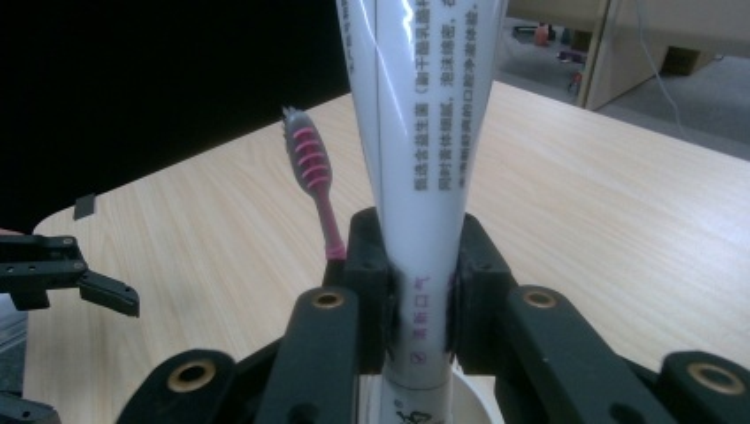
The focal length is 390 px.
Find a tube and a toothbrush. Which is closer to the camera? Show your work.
Tube: at (423, 121), depth ≈ 6.6 cm
Toothbrush: at (305, 149), depth ≈ 12.7 cm
Compare the depths: 6.6 < 12.7
Closer: tube
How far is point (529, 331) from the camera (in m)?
0.063
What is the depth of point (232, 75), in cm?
61.3
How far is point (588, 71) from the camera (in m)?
1.623
